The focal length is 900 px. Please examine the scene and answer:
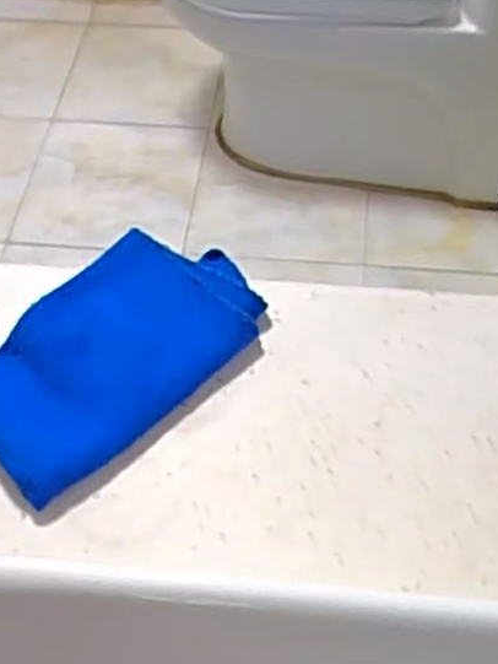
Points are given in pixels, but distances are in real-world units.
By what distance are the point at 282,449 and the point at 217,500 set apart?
0.040 metres

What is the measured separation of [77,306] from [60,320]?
0.012 m

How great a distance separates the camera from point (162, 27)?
174.3 centimetres

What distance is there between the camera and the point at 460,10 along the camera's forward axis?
1.206 meters

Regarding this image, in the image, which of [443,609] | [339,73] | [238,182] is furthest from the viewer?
[238,182]

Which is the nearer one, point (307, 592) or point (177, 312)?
point (307, 592)

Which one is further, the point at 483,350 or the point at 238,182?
the point at 238,182

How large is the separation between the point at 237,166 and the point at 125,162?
8.59 inches

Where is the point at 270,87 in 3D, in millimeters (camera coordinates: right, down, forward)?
(33, -381, 1374)

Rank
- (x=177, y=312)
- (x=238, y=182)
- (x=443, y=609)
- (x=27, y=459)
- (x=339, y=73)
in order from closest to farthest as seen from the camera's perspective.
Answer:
1. (x=443, y=609)
2. (x=27, y=459)
3. (x=177, y=312)
4. (x=339, y=73)
5. (x=238, y=182)

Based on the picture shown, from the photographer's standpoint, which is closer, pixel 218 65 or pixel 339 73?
pixel 339 73

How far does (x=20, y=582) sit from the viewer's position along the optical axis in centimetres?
27.4

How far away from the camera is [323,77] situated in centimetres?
134.0

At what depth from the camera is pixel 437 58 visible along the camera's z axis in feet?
4.170

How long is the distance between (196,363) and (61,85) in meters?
1.344

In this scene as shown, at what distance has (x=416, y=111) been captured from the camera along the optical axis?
1.377m

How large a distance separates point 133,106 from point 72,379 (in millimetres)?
1263

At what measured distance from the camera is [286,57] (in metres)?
1.309

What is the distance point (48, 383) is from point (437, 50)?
0.988m

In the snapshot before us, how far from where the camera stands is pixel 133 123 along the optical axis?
1.615m

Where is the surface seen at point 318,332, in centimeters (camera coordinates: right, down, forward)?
(3.7, 0.0, 47.5)

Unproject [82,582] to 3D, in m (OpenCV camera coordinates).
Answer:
(-0.049, 0.073, 0.274)

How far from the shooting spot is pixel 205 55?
1677mm
